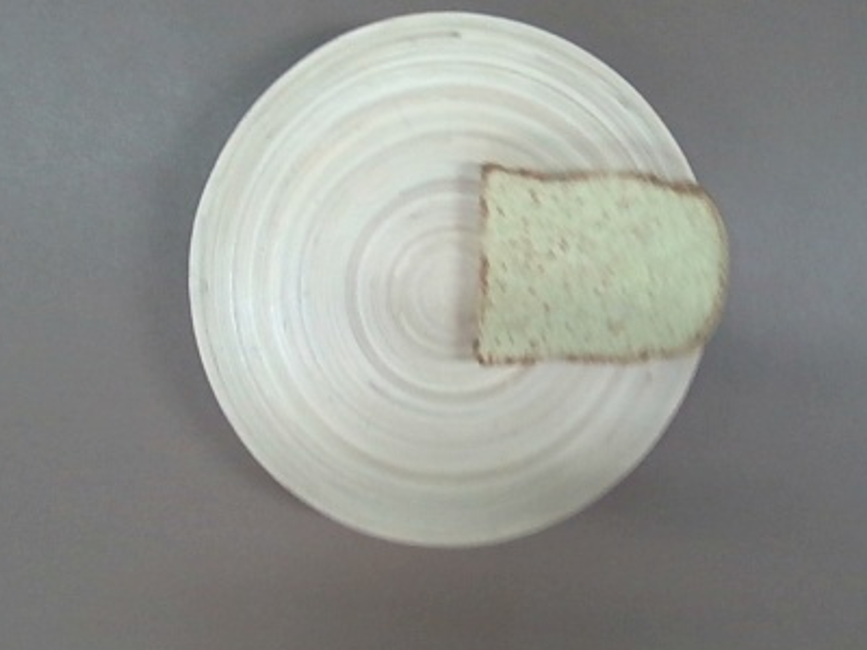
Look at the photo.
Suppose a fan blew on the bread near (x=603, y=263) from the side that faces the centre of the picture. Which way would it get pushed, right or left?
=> right
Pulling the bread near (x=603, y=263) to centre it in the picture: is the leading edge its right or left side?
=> left
